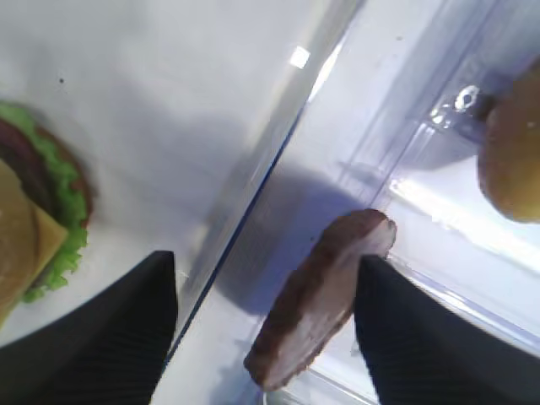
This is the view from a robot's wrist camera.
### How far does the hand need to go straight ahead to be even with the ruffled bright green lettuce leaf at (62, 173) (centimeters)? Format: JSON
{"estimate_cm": 9.5}

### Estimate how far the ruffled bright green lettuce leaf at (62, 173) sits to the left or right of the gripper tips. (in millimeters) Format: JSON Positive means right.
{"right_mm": -105}

